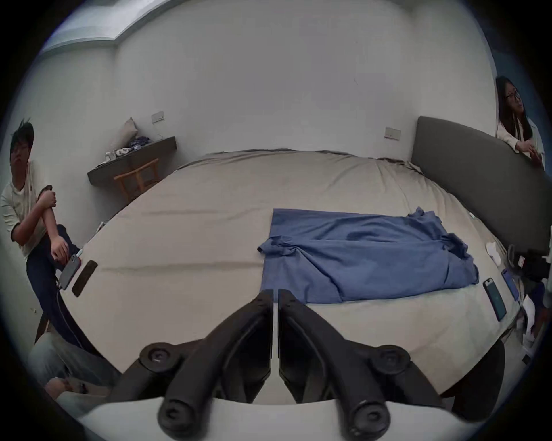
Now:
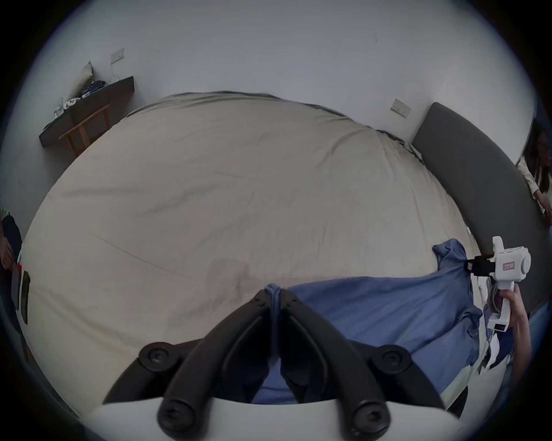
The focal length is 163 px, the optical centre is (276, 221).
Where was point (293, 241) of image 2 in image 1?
[311, 227]
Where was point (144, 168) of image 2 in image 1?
[213, 200]
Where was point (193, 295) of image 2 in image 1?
[258, 251]
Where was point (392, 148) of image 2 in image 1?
[389, 169]
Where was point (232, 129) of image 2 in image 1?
[266, 177]
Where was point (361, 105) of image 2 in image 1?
[359, 141]
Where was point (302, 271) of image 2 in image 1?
[317, 239]
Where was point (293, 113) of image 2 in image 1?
[306, 160]
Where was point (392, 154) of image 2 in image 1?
[388, 174]
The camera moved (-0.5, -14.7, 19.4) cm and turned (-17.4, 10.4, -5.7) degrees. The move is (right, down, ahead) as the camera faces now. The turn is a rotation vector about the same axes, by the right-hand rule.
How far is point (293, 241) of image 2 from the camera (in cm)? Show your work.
Same point in image 1: (311, 227)
Lens distortion: small
Without the rotation = (311, 227) rotated by (17.4, -10.4, 5.7) degrees = (283, 179)
Shift in y = 179 - 241 = -62 px
Pixels from centre = 179 - 221 = -42 px
Depth = (focal length * move down - pixels from centre * move ahead) / shift = (163 * (-14.7) - (-42) * 19.4) / (-62) = (-2396.1 - (-814.8)) / (-62) = -1581.3 / (-62) = 25.5 cm
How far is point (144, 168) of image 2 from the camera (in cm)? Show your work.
Same point in image 1: (213, 200)
Lens distortion: too large to triangulate
Estimated depth: about 29.9 cm
